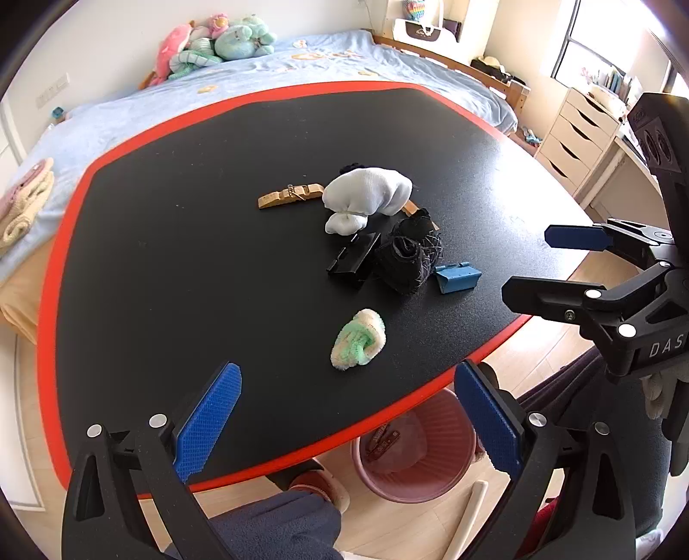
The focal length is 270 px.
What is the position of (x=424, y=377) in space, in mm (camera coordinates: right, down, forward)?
(47, 53, 153)

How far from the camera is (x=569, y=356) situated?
2.224 ft

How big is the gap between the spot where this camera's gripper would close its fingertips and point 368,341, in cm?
2.0

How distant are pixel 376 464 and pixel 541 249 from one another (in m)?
0.511

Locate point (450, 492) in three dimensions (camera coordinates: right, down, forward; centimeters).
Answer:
(24.8, 48.5, 47.2)

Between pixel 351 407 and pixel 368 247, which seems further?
pixel 368 247

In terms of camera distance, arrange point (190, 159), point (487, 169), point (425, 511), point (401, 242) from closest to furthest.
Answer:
1. point (401, 242)
2. point (190, 159)
3. point (487, 169)
4. point (425, 511)

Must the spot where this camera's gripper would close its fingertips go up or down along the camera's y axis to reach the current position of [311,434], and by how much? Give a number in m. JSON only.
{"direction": "down", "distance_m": 0.045}

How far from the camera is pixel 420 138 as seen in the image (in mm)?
299

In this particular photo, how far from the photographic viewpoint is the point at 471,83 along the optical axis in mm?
700

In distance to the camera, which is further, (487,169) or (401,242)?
(487,169)

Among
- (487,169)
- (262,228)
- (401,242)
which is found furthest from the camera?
(487,169)

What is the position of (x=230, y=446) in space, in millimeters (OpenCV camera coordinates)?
(-67, 88, 122)

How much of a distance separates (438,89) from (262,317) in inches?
33.18

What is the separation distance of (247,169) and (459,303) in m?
0.235

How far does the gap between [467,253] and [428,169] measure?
11.8 cm

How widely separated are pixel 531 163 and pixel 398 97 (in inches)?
10.34

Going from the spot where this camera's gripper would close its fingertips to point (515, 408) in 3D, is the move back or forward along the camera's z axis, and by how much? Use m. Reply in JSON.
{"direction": "back", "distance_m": 0.060}

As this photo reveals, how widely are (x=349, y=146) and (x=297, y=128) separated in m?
0.081

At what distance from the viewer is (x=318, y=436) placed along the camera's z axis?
5.17 inches

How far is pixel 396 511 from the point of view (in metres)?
0.447

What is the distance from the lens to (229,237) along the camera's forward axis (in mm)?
193

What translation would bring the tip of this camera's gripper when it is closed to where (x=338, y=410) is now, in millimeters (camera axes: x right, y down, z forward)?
(-5, 32, 9)

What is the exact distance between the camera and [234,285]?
173 millimetres

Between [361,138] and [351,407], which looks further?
[361,138]

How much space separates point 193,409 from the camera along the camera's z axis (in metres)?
0.074

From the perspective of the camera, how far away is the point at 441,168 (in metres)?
0.267
